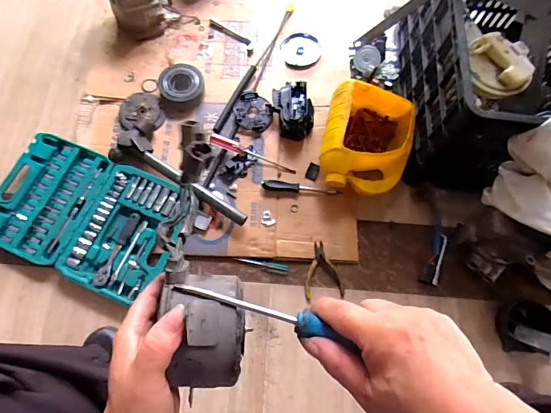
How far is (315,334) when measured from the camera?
28.4 centimetres

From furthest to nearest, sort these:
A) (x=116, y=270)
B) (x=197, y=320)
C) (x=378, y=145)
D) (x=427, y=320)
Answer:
(x=378, y=145) > (x=116, y=270) > (x=197, y=320) > (x=427, y=320)

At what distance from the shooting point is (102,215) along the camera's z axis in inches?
29.49

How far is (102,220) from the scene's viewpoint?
0.748 metres

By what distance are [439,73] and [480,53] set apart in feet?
0.252

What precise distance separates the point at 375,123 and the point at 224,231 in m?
0.418

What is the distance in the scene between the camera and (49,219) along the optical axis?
74.7 cm

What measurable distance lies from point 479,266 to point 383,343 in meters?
0.633

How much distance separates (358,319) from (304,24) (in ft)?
2.955

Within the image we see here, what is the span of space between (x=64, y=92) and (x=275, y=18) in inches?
22.28

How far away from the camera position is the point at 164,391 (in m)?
0.273

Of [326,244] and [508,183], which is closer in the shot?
[508,183]

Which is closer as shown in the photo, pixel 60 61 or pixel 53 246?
pixel 53 246

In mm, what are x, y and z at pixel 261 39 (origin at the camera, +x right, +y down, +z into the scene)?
(-38, -430, 962)

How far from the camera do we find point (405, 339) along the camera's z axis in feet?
0.785

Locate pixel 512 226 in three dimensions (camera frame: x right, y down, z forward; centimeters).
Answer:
(41.0, 3.5, 66.6)

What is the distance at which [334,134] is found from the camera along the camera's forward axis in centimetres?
74.3

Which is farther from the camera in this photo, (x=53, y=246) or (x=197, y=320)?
(x=53, y=246)

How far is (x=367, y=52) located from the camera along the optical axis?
36.19 inches

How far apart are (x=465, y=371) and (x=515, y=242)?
540 mm

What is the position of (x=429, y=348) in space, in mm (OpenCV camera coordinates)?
(98, 91, 241)

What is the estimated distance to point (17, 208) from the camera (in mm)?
757

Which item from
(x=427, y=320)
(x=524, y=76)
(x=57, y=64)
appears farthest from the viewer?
(x=57, y=64)
